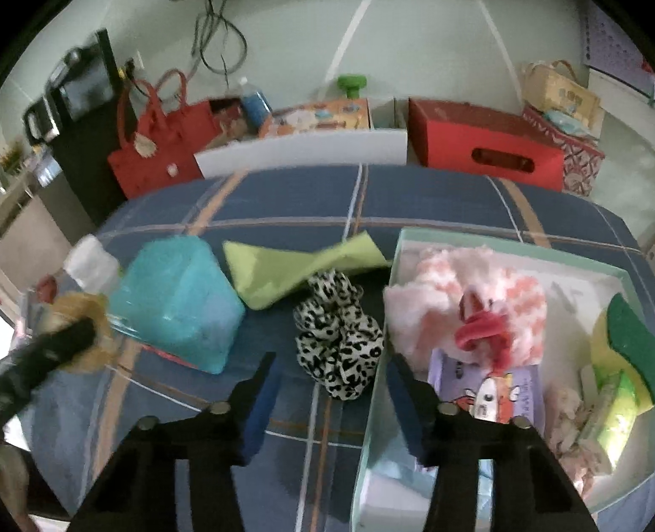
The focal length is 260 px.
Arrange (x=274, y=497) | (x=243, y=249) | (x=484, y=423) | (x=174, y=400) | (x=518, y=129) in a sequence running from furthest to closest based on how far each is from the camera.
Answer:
1. (x=518, y=129)
2. (x=243, y=249)
3. (x=174, y=400)
4. (x=274, y=497)
5. (x=484, y=423)

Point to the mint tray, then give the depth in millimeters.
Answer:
[496, 246], 198 millimeters

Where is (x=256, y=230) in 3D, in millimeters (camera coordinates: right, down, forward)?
(-82, -42, 293)

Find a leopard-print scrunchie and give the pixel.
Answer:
(339,343)

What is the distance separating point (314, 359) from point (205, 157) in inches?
18.39

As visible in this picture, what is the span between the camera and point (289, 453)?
0.448 ft

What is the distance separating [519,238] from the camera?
0.235 metres

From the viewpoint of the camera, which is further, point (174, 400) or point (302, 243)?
point (302, 243)

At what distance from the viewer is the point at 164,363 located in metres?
0.192

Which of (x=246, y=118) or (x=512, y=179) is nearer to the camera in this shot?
(x=512, y=179)

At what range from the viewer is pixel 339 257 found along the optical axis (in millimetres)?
180

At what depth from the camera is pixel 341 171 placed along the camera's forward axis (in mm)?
365

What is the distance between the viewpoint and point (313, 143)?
40.5 centimetres

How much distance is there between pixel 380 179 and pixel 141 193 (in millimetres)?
586

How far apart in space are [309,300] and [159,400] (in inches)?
6.33

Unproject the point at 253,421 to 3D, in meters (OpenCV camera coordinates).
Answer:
(-0.026, 0.053, 0.075)

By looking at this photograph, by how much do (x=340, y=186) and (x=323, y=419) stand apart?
27.6cm

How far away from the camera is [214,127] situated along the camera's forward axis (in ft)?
1.657

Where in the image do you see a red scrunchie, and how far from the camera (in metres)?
(483, 330), 0.103 metres

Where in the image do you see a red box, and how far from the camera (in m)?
(487, 148), 0.391 m

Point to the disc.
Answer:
[79, 306]

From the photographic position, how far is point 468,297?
0.130 m

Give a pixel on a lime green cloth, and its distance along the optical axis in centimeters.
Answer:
(301,271), 18.9 centimeters
